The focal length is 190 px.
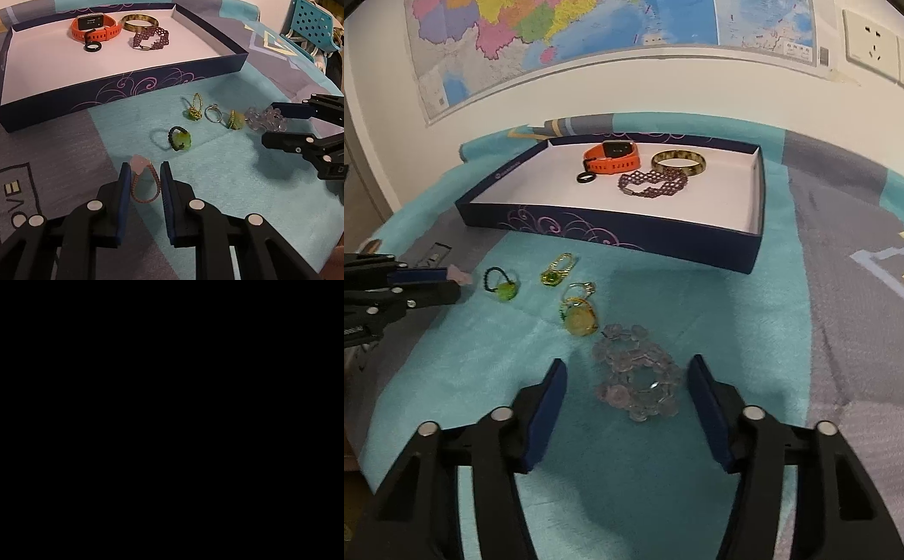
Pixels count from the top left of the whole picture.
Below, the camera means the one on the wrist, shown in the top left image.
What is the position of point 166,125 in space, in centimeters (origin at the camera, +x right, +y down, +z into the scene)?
(-0.5, -1.2, 16.9)

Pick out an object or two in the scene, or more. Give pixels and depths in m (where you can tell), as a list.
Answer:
- purple bracelet [151,40]
- pink stone [144,186]: 0.134 m
- orange watch [94,27]
- navy tray [118,95]: 0.167 m
- gold ring [193,107]
- black ring [93,47]

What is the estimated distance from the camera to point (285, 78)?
0.28 metres

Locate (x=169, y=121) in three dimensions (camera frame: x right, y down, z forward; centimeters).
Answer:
(-0.2, -1.7, 17.2)

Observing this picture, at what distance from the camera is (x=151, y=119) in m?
0.17

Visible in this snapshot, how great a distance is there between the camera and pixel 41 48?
188 mm

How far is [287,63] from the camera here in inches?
12.90

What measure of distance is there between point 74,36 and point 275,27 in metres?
0.85

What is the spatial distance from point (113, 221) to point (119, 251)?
0.05 metres

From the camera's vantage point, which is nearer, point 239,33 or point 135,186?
point 135,186

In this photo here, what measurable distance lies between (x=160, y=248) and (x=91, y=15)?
0.29 meters

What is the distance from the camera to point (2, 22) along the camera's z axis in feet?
0.61

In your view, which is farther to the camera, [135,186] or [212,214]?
[135,186]

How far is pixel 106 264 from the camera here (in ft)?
0.32

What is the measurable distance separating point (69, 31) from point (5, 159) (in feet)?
0.69

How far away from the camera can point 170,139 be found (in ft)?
0.48

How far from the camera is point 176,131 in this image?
0.527ft

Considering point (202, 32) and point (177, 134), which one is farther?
point (202, 32)
